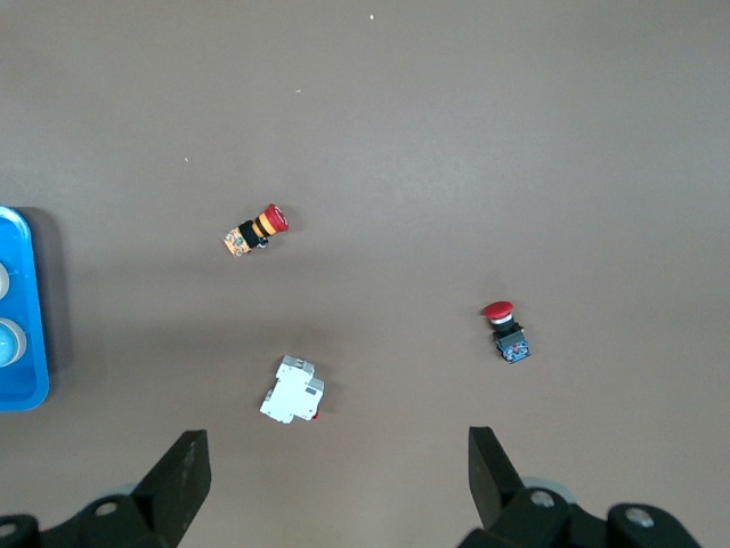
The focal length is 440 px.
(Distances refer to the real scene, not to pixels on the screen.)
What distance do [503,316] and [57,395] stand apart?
615mm

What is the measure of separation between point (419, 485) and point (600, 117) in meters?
0.569

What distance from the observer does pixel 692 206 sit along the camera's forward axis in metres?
0.596

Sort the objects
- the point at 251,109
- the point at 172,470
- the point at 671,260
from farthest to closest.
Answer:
the point at 671,260
the point at 251,109
the point at 172,470

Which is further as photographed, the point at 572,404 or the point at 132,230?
the point at 572,404

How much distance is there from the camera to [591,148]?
22.82 inches

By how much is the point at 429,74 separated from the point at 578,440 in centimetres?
55.3

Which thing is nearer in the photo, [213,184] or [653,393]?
[213,184]

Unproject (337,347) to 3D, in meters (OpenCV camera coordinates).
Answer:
(-0.042, 0.099, 0.608)

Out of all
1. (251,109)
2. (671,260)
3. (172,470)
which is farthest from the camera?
(671,260)

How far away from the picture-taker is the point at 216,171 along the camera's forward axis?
566mm

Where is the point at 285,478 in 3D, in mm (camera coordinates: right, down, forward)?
(-118, 293, 633)

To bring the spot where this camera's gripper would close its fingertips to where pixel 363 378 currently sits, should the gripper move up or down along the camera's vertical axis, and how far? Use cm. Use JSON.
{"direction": "down", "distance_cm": 8.3}

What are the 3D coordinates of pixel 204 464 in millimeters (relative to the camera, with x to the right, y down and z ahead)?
(-54, 62, 145)

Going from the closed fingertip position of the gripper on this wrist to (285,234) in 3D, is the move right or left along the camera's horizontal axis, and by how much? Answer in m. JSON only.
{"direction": "left", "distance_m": 0.097}

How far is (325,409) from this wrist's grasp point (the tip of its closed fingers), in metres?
0.476

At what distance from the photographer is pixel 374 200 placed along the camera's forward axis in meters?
0.580

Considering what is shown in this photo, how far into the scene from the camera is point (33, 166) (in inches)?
21.86

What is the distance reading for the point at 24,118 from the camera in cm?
54.6

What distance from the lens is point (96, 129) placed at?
55.2cm

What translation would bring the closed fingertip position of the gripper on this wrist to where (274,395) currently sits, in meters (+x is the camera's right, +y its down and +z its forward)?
(-0.111, 0.097, 0.413)

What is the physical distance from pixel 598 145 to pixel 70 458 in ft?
2.763

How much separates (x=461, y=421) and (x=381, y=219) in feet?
1.015

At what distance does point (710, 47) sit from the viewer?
565 millimetres

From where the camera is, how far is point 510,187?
1.914 feet

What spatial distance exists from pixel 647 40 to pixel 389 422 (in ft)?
2.004

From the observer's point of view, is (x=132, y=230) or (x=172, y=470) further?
(x=132, y=230)
